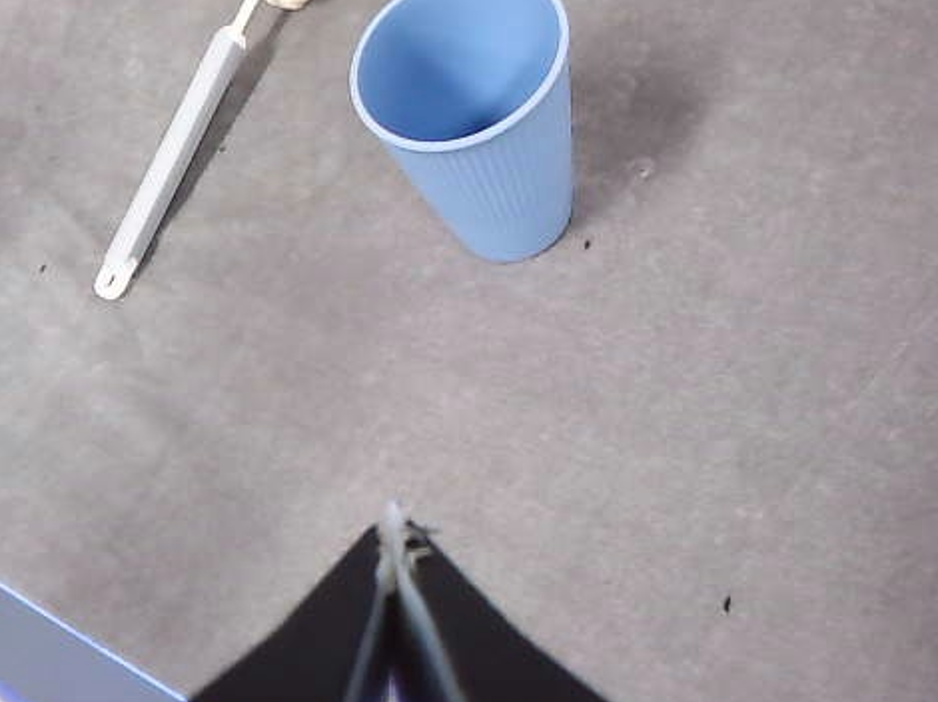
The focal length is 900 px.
| the ribbed blue plastic cup at (462, 66) left/right from fingers | Right 2.9 cm. |
| the ribbed blue plastic cup at (462, 66) depth along approach from the jaw tips | 28.8 cm. |
